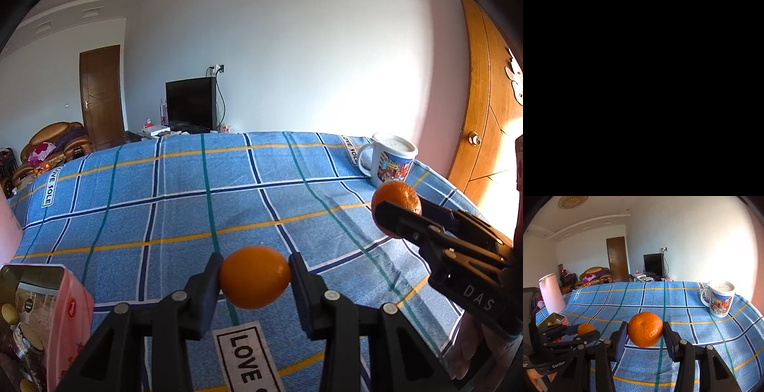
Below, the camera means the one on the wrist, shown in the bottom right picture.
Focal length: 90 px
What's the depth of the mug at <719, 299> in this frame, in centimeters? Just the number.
19
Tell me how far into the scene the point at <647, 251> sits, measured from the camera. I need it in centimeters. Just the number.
216
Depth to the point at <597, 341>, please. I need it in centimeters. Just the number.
19
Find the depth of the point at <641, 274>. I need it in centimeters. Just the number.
225
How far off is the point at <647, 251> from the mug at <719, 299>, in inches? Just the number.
92
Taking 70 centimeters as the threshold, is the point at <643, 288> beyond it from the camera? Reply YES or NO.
NO.
